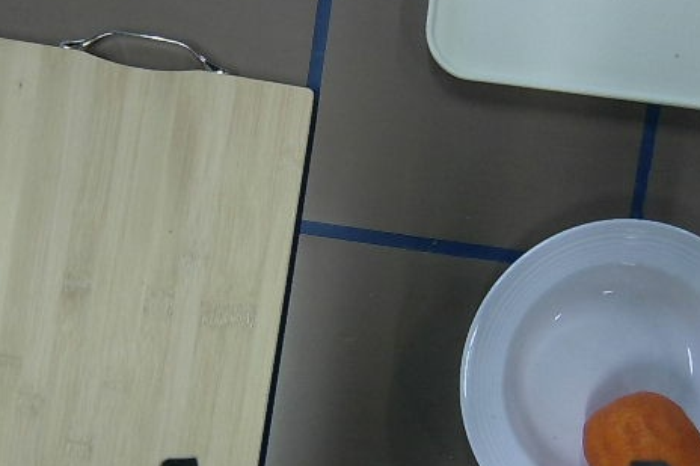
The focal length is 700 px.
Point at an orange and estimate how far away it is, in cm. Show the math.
Position in the image: (646, 427)
Edge pixels: (589, 461), (698, 431)
Span in pixels = sqrt((698 - 589)^2 + (461 - 431)^2) = 113 px
True span ≈ 7.0 cm
Depth = focal length * true span / span in pixels = 700 * 7.0 / 113 = 43.4 cm
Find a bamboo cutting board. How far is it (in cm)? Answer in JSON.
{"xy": [116, 213], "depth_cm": 48.0}
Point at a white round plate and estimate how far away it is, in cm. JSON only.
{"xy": [613, 309], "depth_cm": 49.0}
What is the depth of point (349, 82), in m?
0.492
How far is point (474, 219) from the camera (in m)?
0.496
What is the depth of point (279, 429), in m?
0.496
